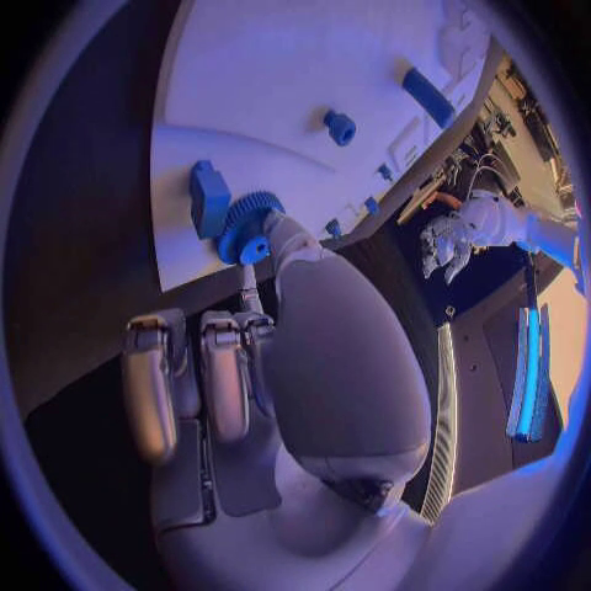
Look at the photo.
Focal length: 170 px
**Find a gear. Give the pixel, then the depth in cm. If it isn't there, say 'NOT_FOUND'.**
(251, 228), 11.6 cm

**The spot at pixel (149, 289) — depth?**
11.3 cm.

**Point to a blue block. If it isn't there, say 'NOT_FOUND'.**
(207, 196)

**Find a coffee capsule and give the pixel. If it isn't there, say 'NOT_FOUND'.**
NOT_FOUND

